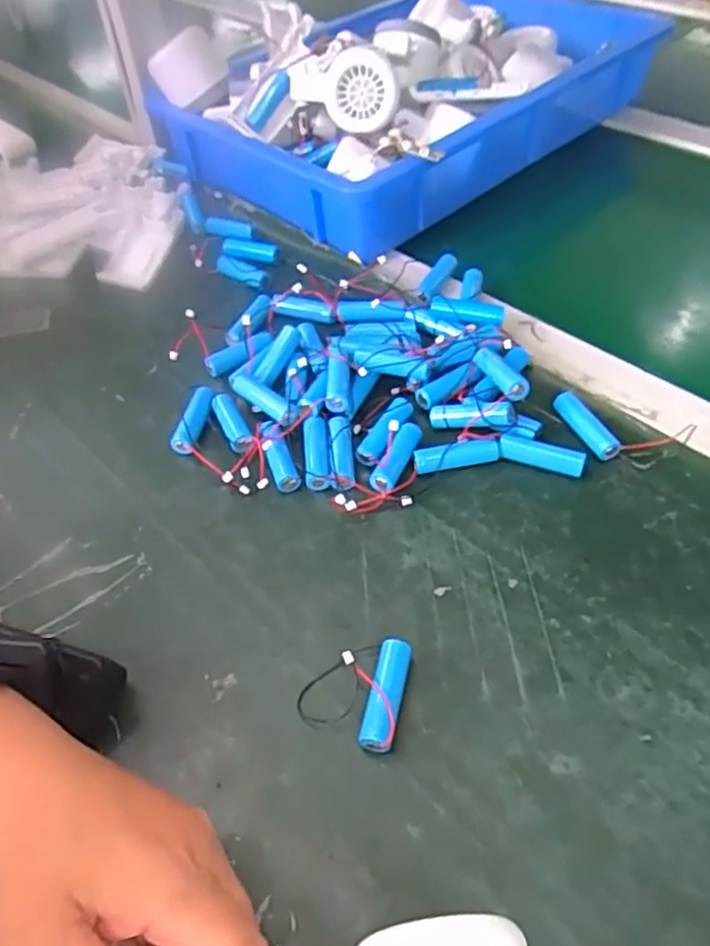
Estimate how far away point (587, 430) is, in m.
0.407
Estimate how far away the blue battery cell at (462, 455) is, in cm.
40.9
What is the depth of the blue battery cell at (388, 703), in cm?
31.4
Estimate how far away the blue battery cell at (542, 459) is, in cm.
40.5
